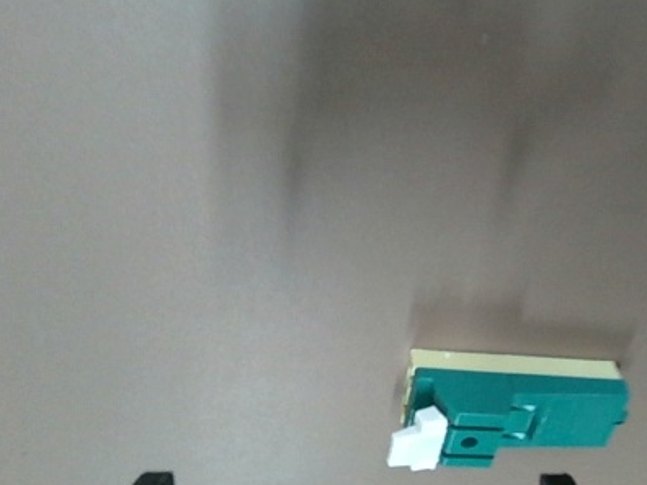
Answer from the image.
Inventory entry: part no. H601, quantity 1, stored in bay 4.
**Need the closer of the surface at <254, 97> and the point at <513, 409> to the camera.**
the surface at <254, 97>

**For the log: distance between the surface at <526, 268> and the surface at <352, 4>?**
153 millimeters

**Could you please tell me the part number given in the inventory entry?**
The part number is H601.

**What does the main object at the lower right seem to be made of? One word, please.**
Plastic

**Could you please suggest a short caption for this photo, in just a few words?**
Green and cream part with white piece

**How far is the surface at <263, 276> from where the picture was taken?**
318 millimeters

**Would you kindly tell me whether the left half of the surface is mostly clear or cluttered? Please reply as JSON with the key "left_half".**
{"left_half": "mostly clear"}

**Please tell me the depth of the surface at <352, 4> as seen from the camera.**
251 millimeters

